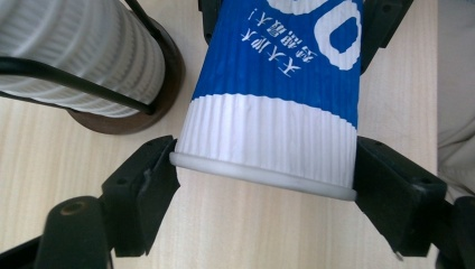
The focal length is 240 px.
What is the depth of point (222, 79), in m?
0.069
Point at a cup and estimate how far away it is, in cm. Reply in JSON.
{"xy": [269, 131], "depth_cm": 6.3}
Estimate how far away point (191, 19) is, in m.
0.216
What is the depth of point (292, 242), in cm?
19.6
